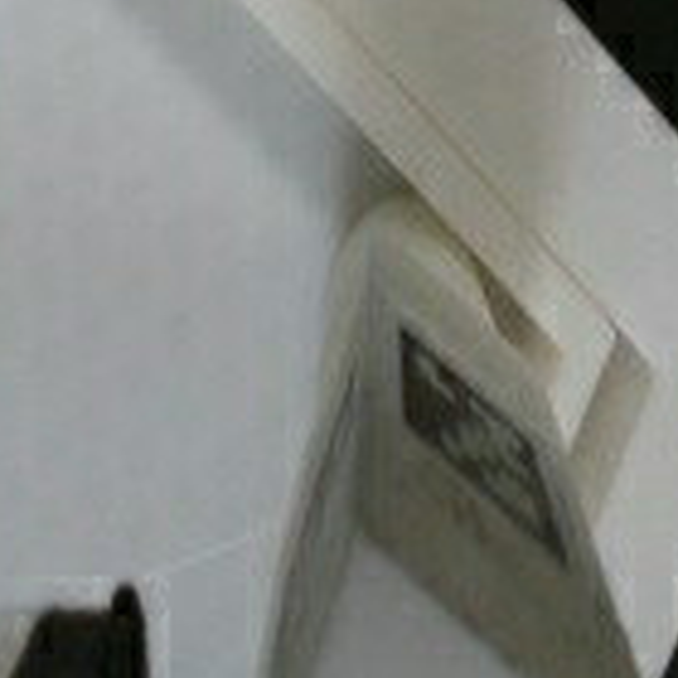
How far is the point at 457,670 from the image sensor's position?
0.203 ft

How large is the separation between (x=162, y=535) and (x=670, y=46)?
11.8 centimetres

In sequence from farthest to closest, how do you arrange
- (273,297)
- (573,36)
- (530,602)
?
(273,297) > (573,36) > (530,602)

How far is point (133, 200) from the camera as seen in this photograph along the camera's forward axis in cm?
15.4

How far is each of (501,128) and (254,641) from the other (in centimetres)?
8.3

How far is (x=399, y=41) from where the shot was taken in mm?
123

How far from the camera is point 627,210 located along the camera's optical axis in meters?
0.126

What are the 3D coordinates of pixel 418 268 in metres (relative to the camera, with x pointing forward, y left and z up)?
(0.125, -0.013, 0.006)

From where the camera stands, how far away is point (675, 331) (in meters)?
0.129

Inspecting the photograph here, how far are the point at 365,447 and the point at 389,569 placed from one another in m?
0.012

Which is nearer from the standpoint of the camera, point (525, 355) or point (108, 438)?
point (525, 355)

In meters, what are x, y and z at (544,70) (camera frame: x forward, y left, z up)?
(0.122, -0.034, 0.025)

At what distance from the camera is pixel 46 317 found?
15.8cm

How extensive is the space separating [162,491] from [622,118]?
10.0 centimetres

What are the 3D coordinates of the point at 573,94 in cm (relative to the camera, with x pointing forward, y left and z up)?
(12.3, -3.9, 2.3)

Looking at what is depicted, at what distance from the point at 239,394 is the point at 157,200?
1.07 inches

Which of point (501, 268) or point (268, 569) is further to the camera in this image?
point (268, 569)

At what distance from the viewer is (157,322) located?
0.157 meters

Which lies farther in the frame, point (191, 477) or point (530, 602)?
point (191, 477)

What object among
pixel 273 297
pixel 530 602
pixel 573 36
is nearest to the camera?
pixel 530 602

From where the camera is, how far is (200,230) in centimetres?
15.4

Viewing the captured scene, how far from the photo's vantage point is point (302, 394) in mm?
159
